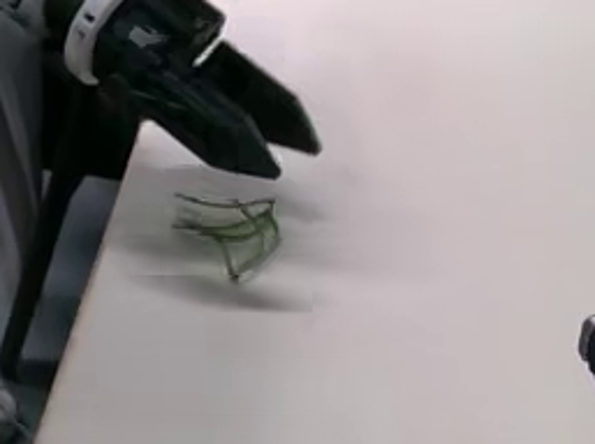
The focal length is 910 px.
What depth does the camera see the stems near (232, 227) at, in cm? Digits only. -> 45.2
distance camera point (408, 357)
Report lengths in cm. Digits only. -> 39.3
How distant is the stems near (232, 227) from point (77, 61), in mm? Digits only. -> 110
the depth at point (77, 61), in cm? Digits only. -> 42.8
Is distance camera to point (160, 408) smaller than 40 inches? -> yes
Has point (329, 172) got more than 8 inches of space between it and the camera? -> yes
